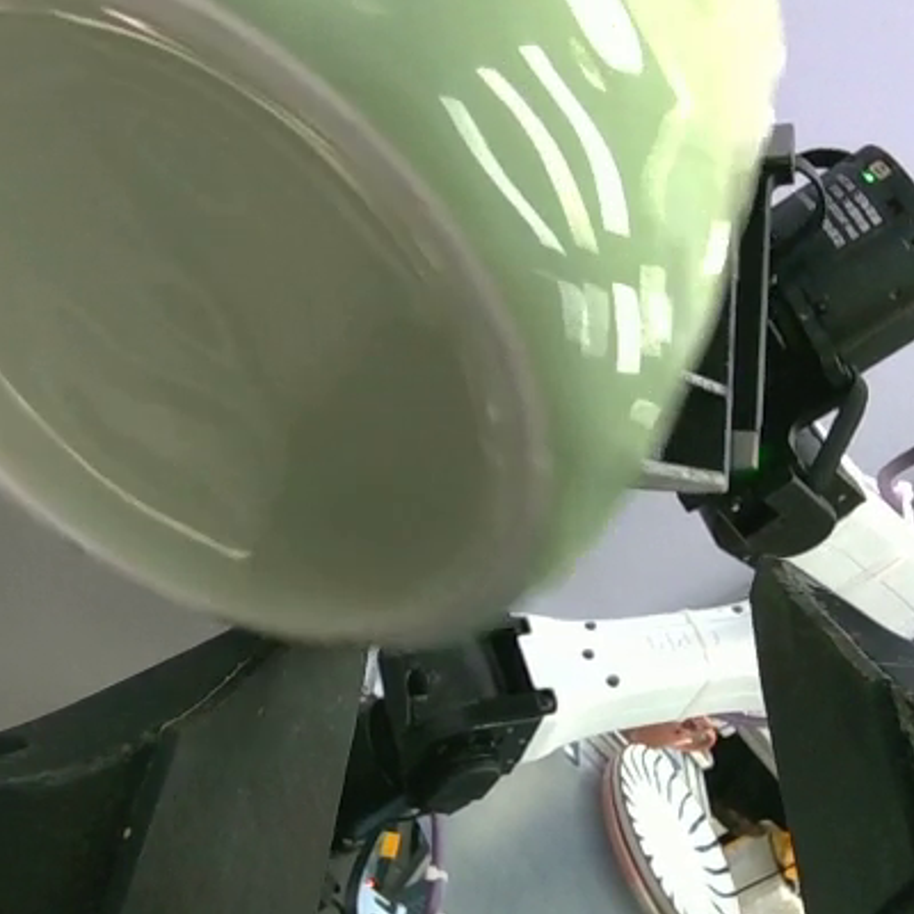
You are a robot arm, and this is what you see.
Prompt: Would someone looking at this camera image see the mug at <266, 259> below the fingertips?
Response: no

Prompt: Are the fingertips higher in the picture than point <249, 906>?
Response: yes

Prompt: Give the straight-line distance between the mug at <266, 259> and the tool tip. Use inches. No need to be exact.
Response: 4 inches

